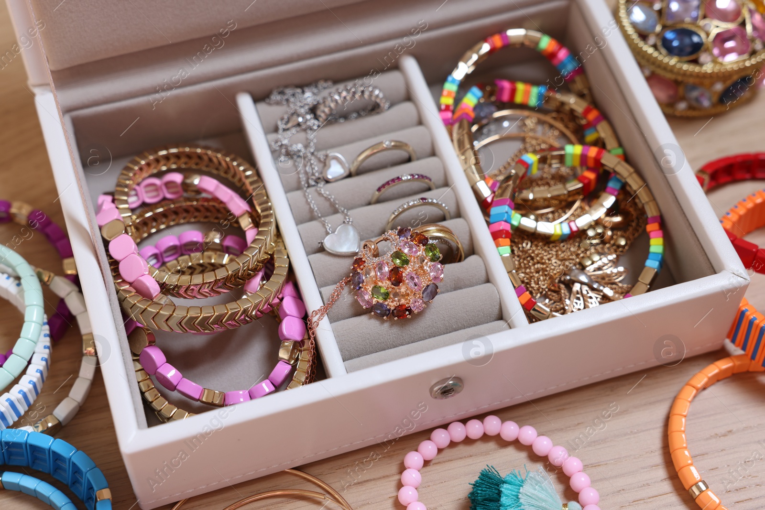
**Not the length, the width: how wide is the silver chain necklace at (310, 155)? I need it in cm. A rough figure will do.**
About 5 cm.

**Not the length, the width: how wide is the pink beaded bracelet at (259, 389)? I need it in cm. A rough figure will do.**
About 6 cm.

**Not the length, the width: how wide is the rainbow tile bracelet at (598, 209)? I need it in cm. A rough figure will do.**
About 7 cm.

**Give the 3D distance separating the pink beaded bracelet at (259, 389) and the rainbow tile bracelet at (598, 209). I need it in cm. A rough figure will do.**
15 cm

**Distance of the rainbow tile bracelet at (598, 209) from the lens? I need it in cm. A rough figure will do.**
Depth: 42 cm.

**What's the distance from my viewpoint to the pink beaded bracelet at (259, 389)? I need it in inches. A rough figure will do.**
I'd say 15 in.

